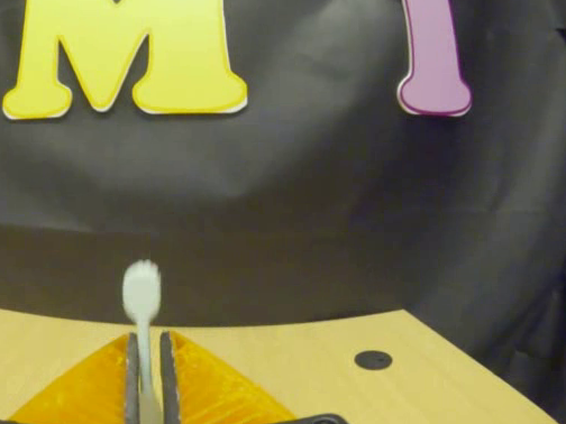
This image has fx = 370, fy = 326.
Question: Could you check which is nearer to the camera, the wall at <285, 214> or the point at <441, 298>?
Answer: The wall at <285, 214>

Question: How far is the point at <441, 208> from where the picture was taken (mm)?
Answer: 541 mm

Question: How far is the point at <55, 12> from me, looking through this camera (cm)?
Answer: 37.4 cm

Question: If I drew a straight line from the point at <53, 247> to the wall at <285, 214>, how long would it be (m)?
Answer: 0.333 m

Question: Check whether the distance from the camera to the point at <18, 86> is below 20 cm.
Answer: Nope

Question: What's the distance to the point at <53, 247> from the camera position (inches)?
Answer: 16.9 in

